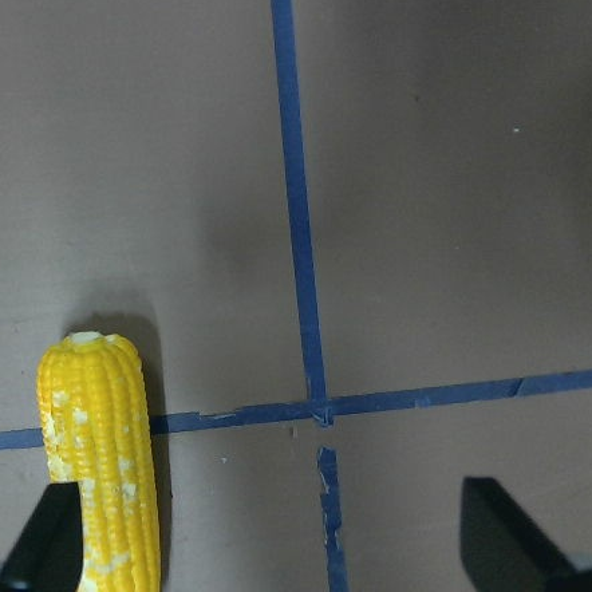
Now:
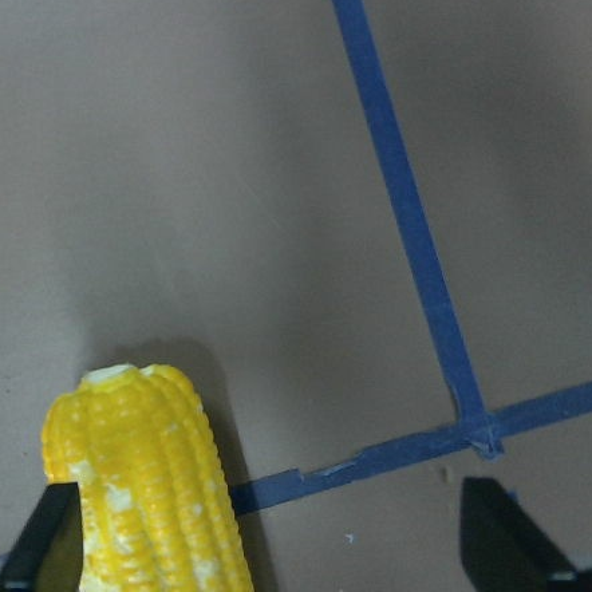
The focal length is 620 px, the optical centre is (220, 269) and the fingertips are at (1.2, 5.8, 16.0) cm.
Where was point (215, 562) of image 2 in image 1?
[131, 461]
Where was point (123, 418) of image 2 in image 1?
[90, 370]
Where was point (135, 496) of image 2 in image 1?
[90, 416]
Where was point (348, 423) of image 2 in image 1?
[236, 389]
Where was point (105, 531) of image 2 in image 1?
[69, 433]
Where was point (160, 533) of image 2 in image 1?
[101, 440]
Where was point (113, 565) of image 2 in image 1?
[70, 453]
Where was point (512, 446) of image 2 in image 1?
[338, 422]
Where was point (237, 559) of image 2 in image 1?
[146, 461]
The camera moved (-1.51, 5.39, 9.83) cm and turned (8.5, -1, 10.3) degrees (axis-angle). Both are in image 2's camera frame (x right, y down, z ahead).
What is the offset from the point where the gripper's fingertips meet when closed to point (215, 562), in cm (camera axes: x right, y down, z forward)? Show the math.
Same point in image 1: (131, 461)
Lens distortion: small
Corrected for the turn = (131, 461) rotated by (-8.5, 1, -10.3) degrees = (183, 580)
Parallax in x = 183 - 215 = -32 px
Pixels from centre = 183 - 220 = -37 px
Depth = (focal length * move right - pixels from centre * move ahead) / parallax = (620 * (-1.51) - (-37) * 9.83) / (-32) = (-936.2 - (-363.71)) / (-32) = -572.49 / (-32) = 17.9 cm
Right of the camera = (x - centre x) * depth / focal length = (215 - 220) * 17.9 / 620 = -0.1 cm
Down from the camera = (y - centre y) * depth / focal length = (562 - 269) * 17.9 / 620 = 8.5 cm
From the fingertips = (right, down, depth) - fingertips = (-0.1, 8.5, 17.9) - (1.2, 5.8, 16.0) = (-1.3, 2.7, 1.9) cm
Would closing now pinch that exact spot? no
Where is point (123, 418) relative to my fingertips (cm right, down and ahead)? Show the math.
Same point in image 1: (90, 370)
Lens distortion: small
Corrected for the turn = (90, 370) rotated by (-8.5, 1, -10.3) degrees = (126, 488)
Parallax in y = 488 - 418 = 70 px
Pixels from centre = 488 - 269 = 219 px
Depth = (focal length * move down - pixels from centre * move ahead) / parallax = (620 * 5.39 - 219 * 9.83) / 70 = (3341.8 - 2152.77) / 70 = 1189.03 / 70 = 17.0 cm
Right of the camera = (x - centre x) * depth / focal length = (123 - 220) * 17.0 / 620 = -2.7 cm
Down from the camera = (y - centre y) * depth / focal length = (418 - 269) * 17.0 / 620 = 4.1 cm
From the fingertips = (right, down, depth) - fingertips = (-2.7, 4.1, 17.0) - (1.2, 5.8, 16.0) = (-3.9, -1.7, 1.0) cm
Would closing now pinch that exact spot? maybe
